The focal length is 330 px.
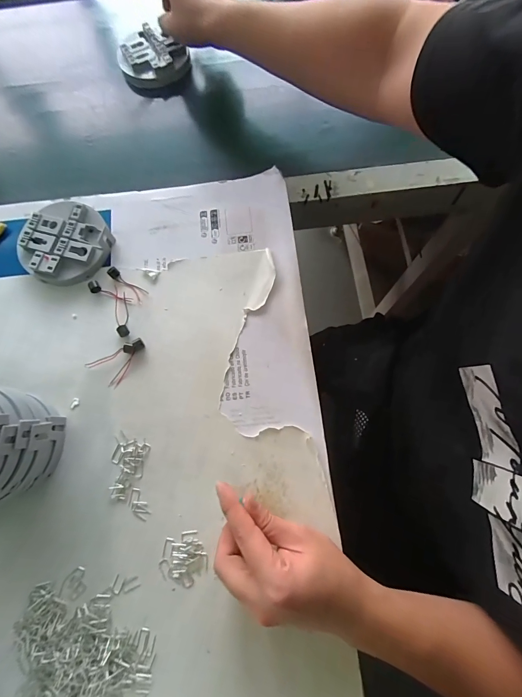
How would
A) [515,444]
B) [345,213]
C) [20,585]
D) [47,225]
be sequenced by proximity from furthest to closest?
[345,213]
[47,225]
[20,585]
[515,444]

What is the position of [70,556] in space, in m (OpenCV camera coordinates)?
(-0.182, 0.198, 0.319)

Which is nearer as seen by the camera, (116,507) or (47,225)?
(116,507)

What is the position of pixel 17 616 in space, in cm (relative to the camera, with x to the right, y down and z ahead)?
(-22.2, 24.5, 30.6)

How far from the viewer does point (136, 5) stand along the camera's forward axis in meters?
0.547

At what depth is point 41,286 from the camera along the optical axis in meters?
0.394

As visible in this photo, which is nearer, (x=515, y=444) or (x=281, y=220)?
(x=515, y=444)

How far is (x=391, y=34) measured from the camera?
0.298 m

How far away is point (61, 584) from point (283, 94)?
2.053ft

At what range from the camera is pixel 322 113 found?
451mm

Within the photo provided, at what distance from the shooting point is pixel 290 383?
357 millimetres

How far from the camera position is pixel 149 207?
416mm

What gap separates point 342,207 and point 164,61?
32.8cm

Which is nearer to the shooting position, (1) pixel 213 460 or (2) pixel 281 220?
(1) pixel 213 460

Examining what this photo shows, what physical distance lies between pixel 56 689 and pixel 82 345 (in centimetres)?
30.4

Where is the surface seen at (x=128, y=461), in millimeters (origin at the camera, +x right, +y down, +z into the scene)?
(-134, 115, 340)

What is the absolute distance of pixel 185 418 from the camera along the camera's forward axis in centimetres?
35.1

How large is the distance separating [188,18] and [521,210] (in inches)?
17.42

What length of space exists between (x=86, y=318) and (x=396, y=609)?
41.0cm

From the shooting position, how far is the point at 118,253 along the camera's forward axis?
40.3cm

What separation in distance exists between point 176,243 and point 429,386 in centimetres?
34.1

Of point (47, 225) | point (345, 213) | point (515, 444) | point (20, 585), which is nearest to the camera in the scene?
point (515, 444)

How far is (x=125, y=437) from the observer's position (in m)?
0.346
